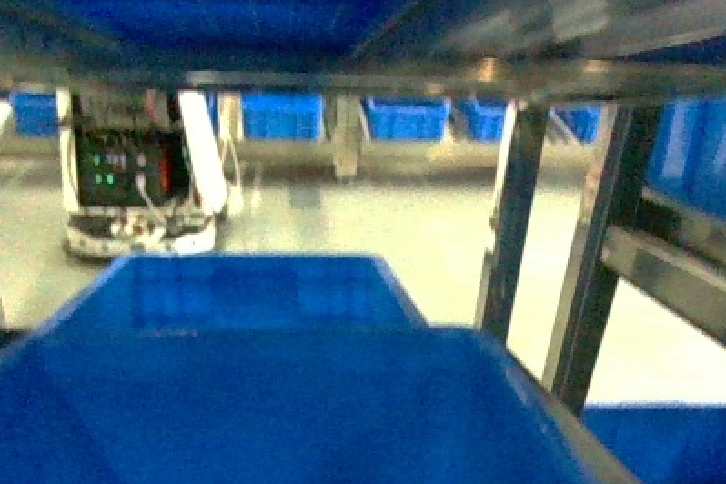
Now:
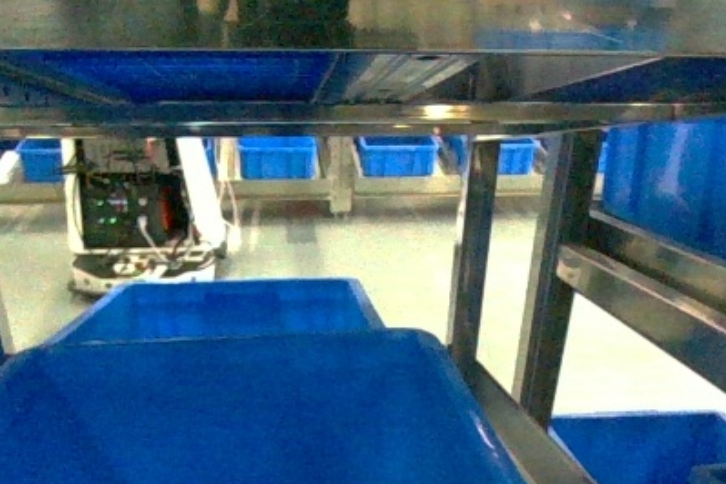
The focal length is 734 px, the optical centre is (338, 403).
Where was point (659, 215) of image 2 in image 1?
[718, 199]
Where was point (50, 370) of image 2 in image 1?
[48, 363]
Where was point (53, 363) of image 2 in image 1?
[52, 355]
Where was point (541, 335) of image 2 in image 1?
[579, 324]
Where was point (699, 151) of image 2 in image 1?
out of view
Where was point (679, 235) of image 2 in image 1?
out of view
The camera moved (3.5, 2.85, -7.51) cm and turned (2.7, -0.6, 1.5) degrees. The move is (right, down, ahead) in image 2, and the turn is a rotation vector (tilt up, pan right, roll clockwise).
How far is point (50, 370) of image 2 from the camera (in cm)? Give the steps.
Match in image 1: (48, 363)
Lens distortion: small
Without the rotation = (48, 363) rotated by (-2.7, 0.6, -1.5) degrees = (57, 405)
Parallax in y = 405 - 370 = 35 px
Pixels from centre = 405 - 403 = 2 px
Depth = (focal length * move down - pixels from centre * move ahead) / parallax = (734 * 2.85 - 2 * (-7.51)) / 35 = (2091.9 - (-15.02)) / 35 = 2106.92 / 35 = 60.2 cm
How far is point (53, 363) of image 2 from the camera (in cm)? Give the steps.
Match in image 1: (52, 355)
Lens distortion: small
Without the rotation = (52, 355) rotated by (-2.7, 0.6, -1.5) degrees = (61, 397)
Parallax in y = 397 - 363 = 34 px
Pixels from centre = 397 - 403 = -6 px
Depth = (focal length * move down - pixels from centre * move ahead) / parallax = (734 * 2.85 - (-6) * (-7.51)) / 34 = (2091.9 - 45.06) / 34 = 2046.84 / 34 = 60.2 cm
